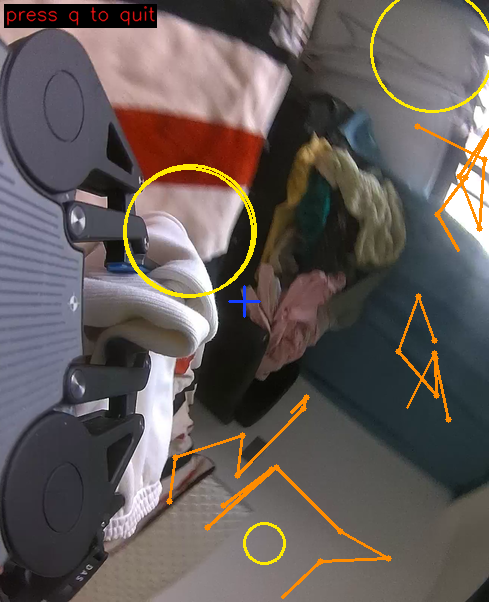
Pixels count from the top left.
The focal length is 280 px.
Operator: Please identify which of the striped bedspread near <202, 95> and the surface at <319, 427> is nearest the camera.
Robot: the striped bedspread near <202, 95>
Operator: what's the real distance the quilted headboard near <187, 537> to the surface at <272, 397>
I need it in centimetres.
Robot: 99.7 centimetres
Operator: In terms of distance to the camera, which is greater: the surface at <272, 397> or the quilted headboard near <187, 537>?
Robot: the surface at <272, 397>
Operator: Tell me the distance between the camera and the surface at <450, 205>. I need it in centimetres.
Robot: 109.1 centimetres
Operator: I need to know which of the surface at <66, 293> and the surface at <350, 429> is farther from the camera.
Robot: the surface at <350, 429>
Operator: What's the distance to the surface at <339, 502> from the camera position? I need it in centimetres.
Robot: 121.2 centimetres
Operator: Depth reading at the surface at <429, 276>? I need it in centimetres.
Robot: 113.6 centimetres
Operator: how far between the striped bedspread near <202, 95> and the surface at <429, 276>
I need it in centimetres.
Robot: 134.2 centimetres
